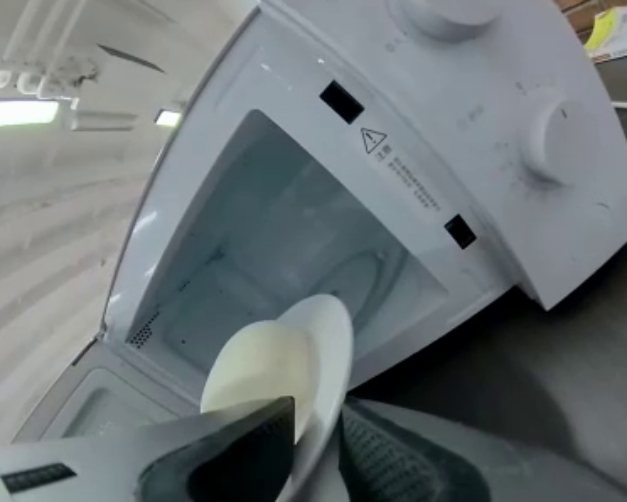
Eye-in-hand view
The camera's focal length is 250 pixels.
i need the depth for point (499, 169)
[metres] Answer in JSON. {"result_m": 0.099}
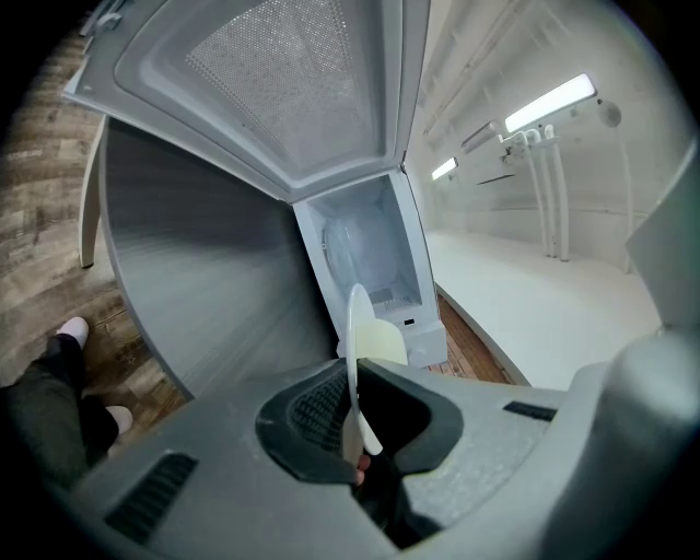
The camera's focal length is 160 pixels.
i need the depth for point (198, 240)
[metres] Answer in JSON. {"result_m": 0.125}
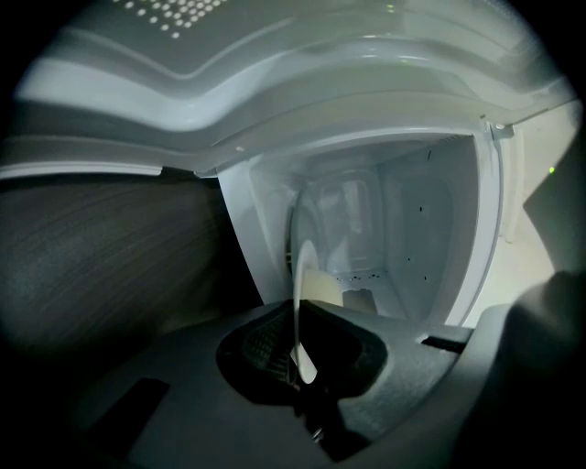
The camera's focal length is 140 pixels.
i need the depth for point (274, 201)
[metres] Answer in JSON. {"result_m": 0.136}
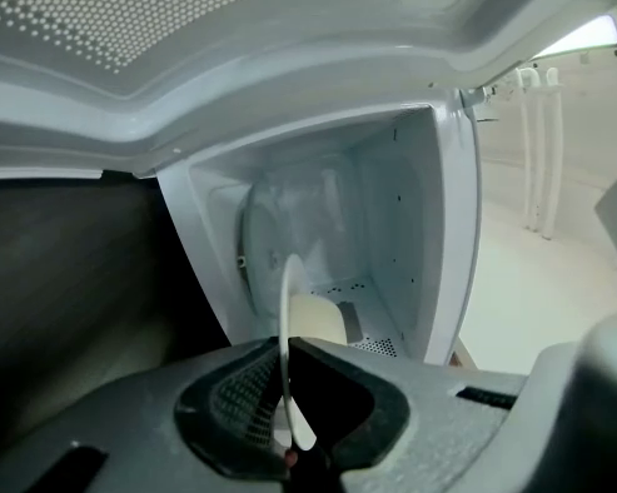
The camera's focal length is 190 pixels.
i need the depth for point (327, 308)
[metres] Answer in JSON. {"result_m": 0.151}
